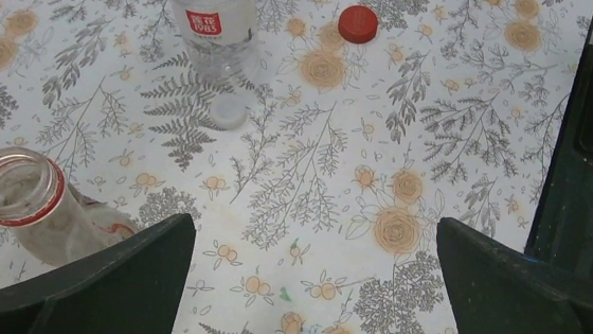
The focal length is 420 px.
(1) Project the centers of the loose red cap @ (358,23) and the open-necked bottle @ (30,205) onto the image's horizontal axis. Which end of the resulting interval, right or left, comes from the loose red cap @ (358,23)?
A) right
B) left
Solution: A)
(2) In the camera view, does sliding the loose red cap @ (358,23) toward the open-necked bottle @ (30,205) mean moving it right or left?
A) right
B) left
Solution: B)
